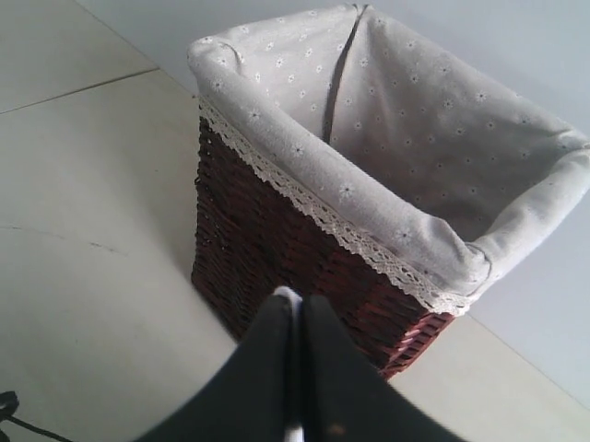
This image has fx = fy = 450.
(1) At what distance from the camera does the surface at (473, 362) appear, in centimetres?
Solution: 64.1 centimetres.
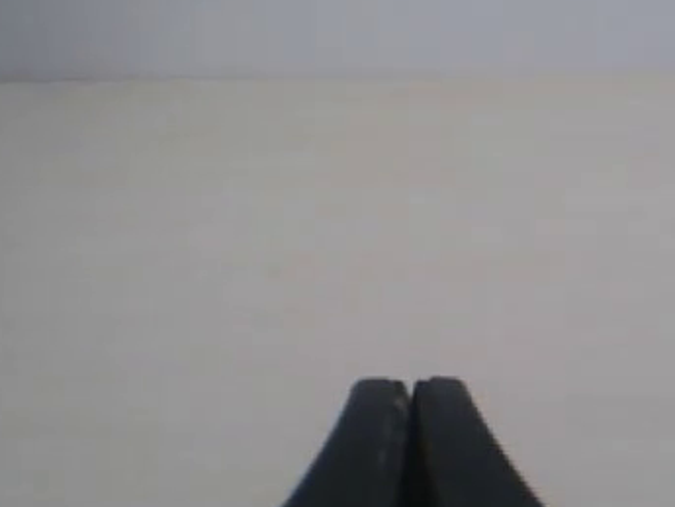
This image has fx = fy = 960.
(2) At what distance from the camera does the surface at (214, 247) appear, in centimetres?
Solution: 50.1 centimetres.
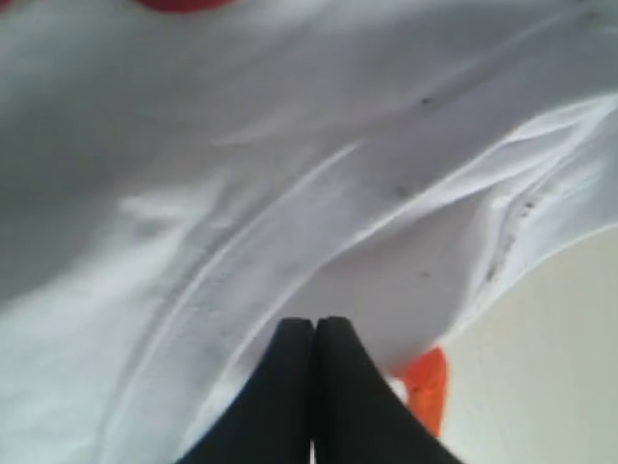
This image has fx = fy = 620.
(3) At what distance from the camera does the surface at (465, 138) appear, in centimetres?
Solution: 18.3 centimetres.
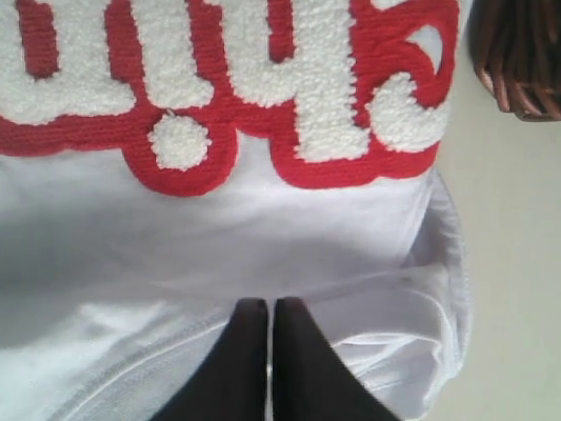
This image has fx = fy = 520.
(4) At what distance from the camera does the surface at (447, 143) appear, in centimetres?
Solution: 23.6 centimetres.
